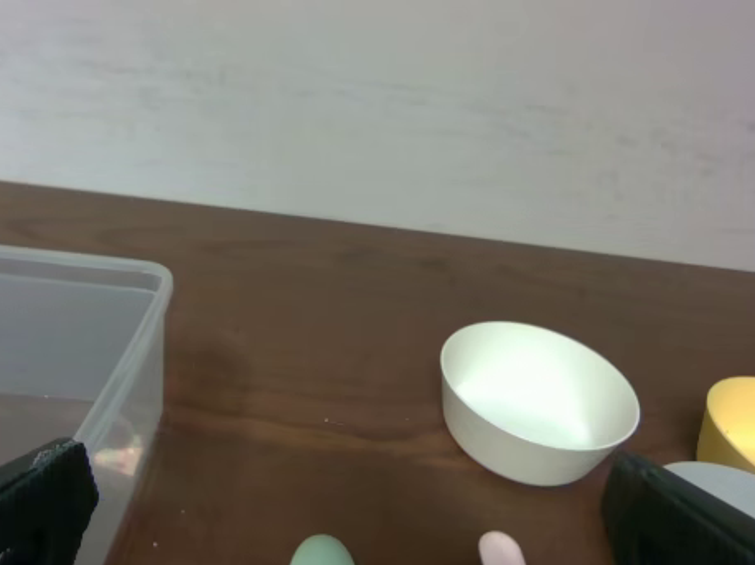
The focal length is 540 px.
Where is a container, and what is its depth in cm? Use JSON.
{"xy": [539, 401], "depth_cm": 37.1}
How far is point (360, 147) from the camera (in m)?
0.563
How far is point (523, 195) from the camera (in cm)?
58.0
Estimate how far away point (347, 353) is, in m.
0.404
